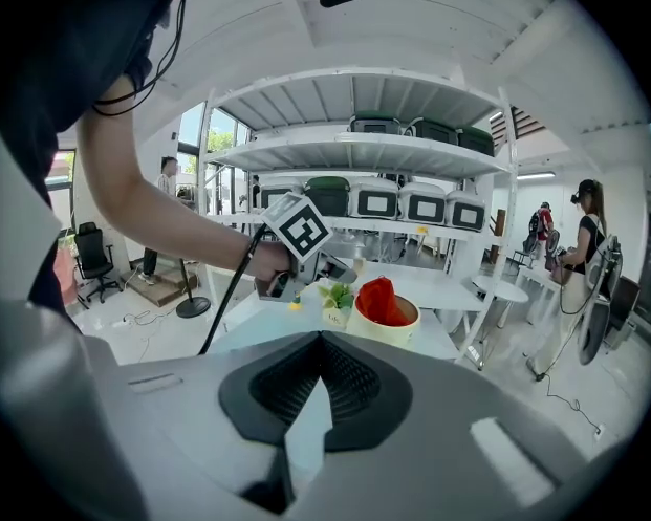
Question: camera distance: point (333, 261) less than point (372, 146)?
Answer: yes

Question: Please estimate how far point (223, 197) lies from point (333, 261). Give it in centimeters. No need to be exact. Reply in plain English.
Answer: ~588 centimetres

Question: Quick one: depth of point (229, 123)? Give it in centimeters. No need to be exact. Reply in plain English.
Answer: Around 392 centimetres.

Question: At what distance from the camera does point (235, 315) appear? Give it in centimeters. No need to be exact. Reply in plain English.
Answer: 127 centimetres.

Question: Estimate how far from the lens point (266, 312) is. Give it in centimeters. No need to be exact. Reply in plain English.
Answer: Somewhere near 63 centimetres.

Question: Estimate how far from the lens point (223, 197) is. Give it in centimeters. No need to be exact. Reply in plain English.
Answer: Roughly 455 centimetres.

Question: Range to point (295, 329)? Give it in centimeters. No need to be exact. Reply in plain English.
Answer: Estimated at 55 centimetres.

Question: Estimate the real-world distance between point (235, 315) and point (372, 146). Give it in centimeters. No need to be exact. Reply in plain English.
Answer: My estimate is 162 centimetres.

